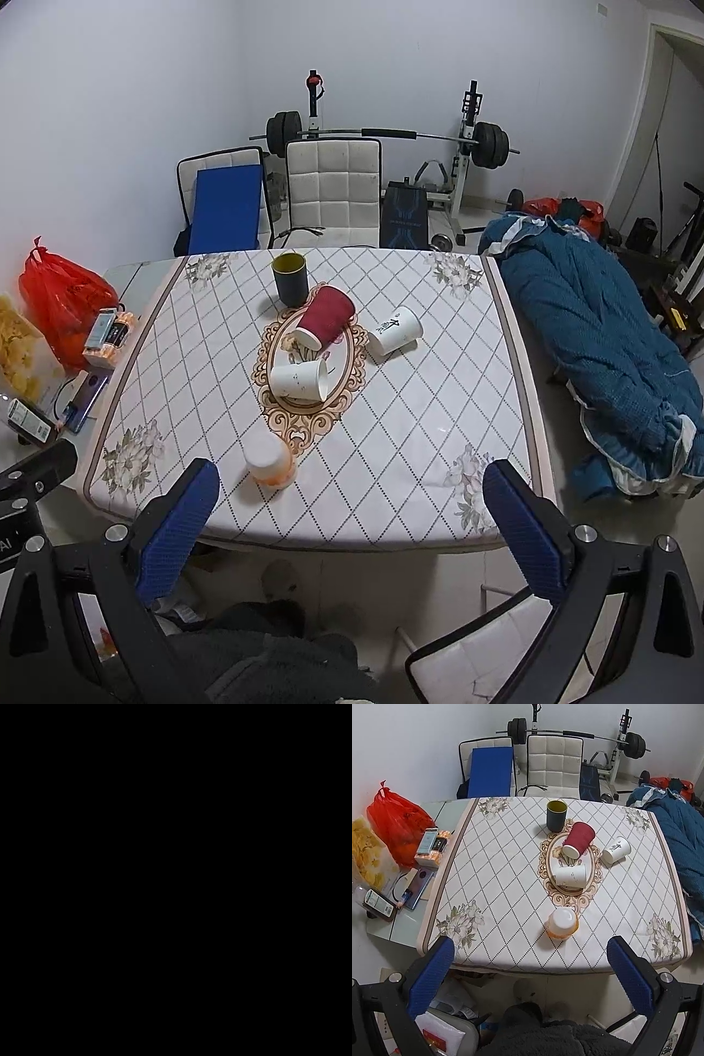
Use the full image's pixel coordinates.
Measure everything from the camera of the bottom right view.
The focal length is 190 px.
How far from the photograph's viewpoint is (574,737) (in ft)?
3.380

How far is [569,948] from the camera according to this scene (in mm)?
477

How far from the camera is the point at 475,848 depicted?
658mm

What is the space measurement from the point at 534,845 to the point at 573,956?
387mm

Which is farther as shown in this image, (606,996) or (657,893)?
(606,996)

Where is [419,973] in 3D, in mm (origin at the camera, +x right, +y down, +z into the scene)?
(-50, 43, 70)

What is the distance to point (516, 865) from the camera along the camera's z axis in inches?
24.25

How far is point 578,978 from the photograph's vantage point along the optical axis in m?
1.031

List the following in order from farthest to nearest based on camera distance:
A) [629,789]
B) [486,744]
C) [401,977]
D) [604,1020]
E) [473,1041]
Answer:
[629,789] → [486,744] → [604,1020] → [473,1041] → [401,977]

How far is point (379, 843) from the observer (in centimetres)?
48.6

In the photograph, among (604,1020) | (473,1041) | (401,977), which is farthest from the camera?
(604,1020)

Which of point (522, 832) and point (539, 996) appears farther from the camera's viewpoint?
point (539, 996)

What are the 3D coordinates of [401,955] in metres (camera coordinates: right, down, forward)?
(-0.614, 0.367, 0.725)

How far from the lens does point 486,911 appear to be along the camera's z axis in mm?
538

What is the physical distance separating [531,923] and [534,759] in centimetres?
118.7

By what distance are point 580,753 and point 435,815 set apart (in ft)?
3.432

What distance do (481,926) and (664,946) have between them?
0.563 meters

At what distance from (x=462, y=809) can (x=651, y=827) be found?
85.4 cm

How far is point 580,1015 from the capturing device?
910mm

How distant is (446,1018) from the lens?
58.3cm

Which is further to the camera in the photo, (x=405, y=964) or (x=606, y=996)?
(x=606, y=996)

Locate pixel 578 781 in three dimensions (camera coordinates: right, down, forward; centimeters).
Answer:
(38.1, -75.5, 127.3)

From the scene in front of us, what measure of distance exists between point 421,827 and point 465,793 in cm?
75.4
